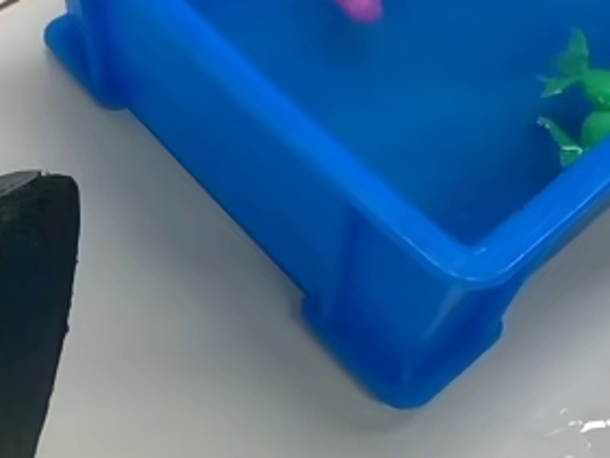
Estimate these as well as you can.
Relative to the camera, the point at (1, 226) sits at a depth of 0.07 m.
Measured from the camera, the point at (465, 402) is 0.24 m away.
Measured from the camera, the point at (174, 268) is 0.26 m away.
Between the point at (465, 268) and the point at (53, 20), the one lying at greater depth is the point at (53, 20).
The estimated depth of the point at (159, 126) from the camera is 0.27 m.
